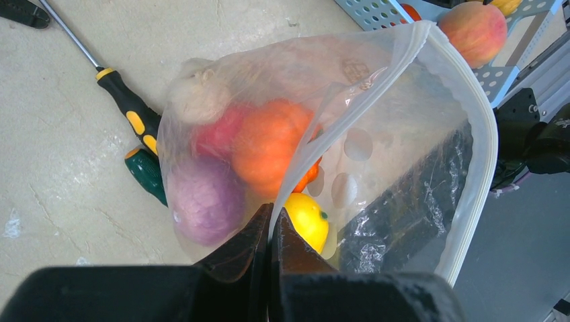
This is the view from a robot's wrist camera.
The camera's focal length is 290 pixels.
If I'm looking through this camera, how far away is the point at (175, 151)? 9.8 inches
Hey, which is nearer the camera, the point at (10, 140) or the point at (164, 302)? the point at (164, 302)
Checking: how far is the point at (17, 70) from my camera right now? 9.9 inches
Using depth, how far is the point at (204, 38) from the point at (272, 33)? 2.9 inches
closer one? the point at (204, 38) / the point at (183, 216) the point at (183, 216)
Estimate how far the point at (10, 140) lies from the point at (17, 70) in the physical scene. 2.5 inches
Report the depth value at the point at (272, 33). 12.6 inches
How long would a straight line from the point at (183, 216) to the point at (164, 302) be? 7.9 inches
